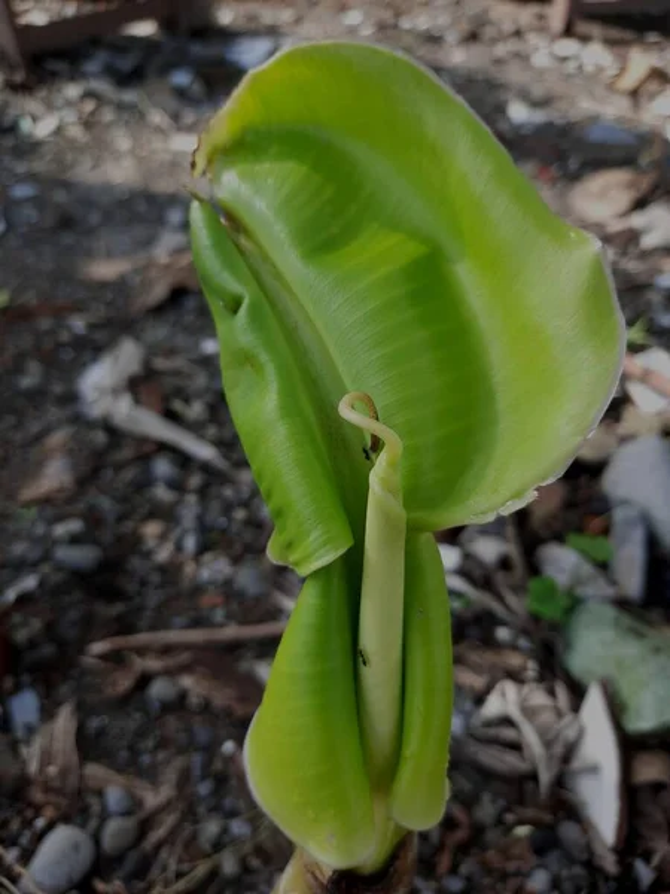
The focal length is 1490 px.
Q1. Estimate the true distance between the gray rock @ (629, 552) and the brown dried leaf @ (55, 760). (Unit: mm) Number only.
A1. 271

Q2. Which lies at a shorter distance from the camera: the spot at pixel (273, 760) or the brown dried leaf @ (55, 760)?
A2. spot at pixel (273, 760)

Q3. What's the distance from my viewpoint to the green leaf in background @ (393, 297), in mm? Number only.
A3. 401

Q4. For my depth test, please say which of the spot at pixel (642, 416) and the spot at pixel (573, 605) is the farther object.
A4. spot at pixel (642, 416)

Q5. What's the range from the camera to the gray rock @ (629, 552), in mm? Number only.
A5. 679

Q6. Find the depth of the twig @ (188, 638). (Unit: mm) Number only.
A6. 644

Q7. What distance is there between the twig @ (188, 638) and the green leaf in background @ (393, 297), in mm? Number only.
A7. 284

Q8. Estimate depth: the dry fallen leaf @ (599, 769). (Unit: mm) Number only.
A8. 592

